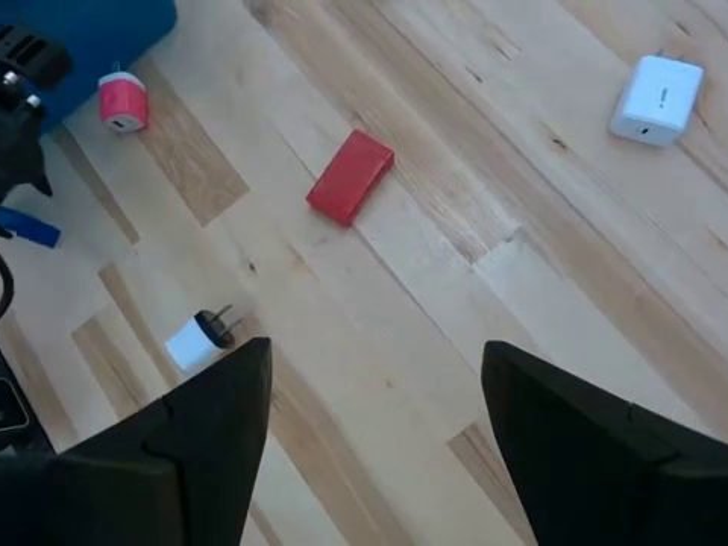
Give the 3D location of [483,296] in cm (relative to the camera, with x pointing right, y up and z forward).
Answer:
(8.0, -1.6, 33.8)

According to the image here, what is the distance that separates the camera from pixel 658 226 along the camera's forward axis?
33.5cm

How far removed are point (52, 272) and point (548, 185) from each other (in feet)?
1.244

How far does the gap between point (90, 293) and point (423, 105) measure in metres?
0.291

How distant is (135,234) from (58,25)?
0.212 meters

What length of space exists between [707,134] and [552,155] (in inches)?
3.94

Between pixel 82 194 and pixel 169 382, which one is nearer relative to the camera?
pixel 169 382

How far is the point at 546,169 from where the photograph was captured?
35.0cm

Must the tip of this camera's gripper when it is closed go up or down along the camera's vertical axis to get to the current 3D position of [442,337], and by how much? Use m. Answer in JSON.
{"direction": "down", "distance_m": 0.024}

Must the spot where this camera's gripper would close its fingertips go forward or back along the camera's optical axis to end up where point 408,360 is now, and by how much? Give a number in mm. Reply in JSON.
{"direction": "forward", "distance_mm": 225}

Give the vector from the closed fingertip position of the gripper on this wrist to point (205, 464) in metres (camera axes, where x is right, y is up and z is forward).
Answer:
(-0.025, -0.007, -0.045)

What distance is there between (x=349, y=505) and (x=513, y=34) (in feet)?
1.163

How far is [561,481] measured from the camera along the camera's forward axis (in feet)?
0.255

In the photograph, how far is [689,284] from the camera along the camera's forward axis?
0.327 metres

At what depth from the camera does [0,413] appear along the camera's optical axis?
1.059 ft

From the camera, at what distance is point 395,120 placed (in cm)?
36.7

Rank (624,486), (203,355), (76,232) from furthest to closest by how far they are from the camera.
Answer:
1. (76,232)
2. (203,355)
3. (624,486)

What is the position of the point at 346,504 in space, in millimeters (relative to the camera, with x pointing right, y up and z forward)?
(-12, -152, 322)

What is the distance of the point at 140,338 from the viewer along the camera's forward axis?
0.356 m

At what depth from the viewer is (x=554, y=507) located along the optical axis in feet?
0.262

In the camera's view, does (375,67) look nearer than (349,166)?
No

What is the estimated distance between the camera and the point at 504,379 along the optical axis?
96mm

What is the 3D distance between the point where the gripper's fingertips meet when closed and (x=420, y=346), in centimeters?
23.1

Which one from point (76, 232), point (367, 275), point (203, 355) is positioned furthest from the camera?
point (76, 232)

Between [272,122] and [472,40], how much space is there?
0.162m

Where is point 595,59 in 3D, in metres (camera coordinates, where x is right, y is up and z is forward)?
(0.164, 0.152, 0.360)
